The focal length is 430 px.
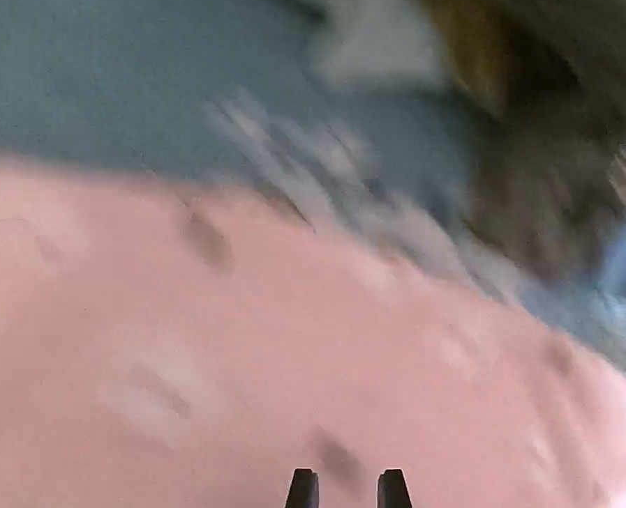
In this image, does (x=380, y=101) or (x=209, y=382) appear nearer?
(x=209, y=382)

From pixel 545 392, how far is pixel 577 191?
147 mm

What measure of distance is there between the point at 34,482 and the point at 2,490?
16 millimetres

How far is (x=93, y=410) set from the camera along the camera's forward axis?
147mm

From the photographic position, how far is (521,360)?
0.252 meters

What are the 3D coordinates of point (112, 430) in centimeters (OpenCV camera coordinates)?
(-8.1, 6.5, 14.7)

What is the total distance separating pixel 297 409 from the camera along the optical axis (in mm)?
183

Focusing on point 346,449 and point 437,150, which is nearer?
point 346,449

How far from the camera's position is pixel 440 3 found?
24.7 centimetres

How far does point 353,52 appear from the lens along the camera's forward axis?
0.846 feet

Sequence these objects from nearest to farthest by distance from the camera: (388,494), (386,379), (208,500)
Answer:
(388,494)
(208,500)
(386,379)

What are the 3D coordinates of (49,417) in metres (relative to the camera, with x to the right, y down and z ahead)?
(-0.106, 0.057, 0.139)

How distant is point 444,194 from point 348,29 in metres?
0.128

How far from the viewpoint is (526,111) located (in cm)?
27.1

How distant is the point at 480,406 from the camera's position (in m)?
0.227

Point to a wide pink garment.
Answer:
(197, 366)

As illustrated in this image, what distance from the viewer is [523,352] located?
0.255 meters

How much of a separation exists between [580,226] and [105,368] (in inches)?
12.18
